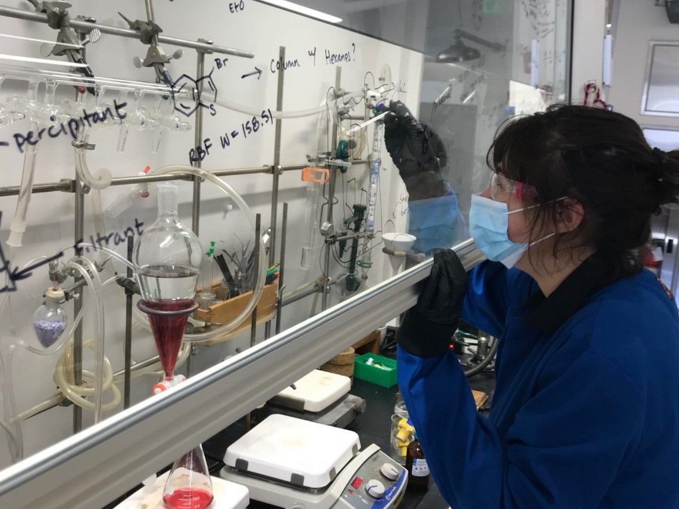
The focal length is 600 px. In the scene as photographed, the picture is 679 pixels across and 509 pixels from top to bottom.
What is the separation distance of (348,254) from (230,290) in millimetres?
359

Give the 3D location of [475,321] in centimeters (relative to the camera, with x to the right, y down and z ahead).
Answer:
(34, 17, 152)

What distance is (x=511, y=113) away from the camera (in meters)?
1.79

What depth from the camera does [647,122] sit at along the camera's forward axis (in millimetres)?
4580

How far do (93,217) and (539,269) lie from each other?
80 cm

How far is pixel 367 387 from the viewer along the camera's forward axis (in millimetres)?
2064

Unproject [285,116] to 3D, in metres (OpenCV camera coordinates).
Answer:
(-0.12, -0.31, 1.37)

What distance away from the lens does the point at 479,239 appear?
1.17 m

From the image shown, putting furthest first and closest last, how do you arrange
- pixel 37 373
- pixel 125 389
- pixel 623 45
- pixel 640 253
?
pixel 623 45
pixel 640 253
pixel 37 373
pixel 125 389

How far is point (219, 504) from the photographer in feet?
3.85

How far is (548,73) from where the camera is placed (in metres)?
2.23

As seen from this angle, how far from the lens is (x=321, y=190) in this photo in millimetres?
1469

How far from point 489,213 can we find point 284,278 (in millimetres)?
434

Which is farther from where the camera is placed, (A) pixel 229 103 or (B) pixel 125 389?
(A) pixel 229 103

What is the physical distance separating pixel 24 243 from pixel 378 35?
28.7 inches

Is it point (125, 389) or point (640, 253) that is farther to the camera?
point (640, 253)

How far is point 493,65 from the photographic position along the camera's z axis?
1.72 m

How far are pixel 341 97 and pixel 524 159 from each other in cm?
49

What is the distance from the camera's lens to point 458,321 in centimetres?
117

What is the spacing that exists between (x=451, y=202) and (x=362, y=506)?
743mm

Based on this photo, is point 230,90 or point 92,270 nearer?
point 92,270

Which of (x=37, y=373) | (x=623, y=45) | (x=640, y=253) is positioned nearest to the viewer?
(x=37, y=373)

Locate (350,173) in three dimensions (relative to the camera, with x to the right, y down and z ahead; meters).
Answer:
(0.03, -0.19, 1.43)
